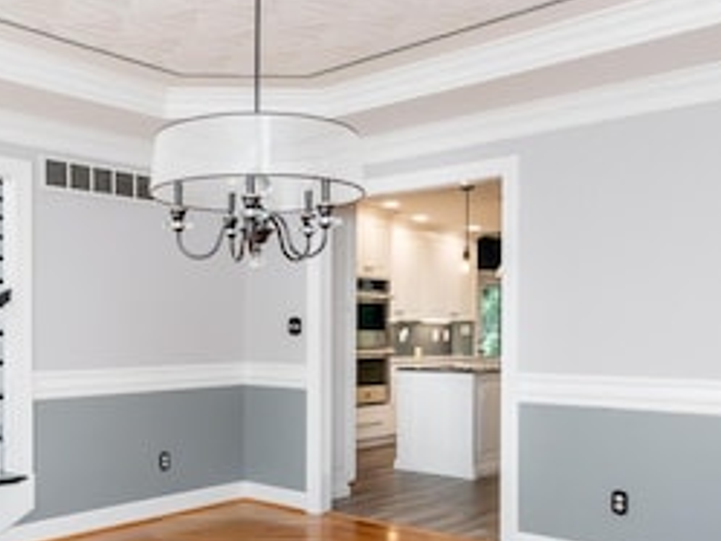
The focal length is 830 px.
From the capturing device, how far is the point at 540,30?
422cm

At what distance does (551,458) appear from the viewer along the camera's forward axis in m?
4.69

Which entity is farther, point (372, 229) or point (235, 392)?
point (372, 229)

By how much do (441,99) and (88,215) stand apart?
88.2 inches

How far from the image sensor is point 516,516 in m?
4.75

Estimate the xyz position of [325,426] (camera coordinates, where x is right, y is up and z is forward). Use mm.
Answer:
(-262, -1103, 5718)

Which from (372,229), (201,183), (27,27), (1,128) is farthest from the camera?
(372,229)

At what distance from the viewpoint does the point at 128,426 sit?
5.21 metres

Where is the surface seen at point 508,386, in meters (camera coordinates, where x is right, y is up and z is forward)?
(0.83, -0.69, 4.90)

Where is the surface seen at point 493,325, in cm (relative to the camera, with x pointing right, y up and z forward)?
(152, -69, 1006)

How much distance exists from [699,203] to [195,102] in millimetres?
2784

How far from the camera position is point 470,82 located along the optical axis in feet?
14.8

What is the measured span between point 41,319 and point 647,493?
3.49 meters

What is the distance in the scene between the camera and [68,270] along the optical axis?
16.2 ft

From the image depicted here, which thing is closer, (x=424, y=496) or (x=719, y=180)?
(x=719, y=180)

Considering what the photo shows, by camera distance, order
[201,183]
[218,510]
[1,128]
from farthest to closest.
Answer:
[218,510] → [1,128] → [201,183]

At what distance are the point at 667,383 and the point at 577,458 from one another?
618mm

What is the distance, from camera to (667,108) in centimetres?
452

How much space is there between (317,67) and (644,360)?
232 centimetres

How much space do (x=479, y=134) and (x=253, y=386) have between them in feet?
7.83

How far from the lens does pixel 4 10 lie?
12.0 feet

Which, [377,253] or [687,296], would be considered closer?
[687,296]

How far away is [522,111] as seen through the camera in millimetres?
4940
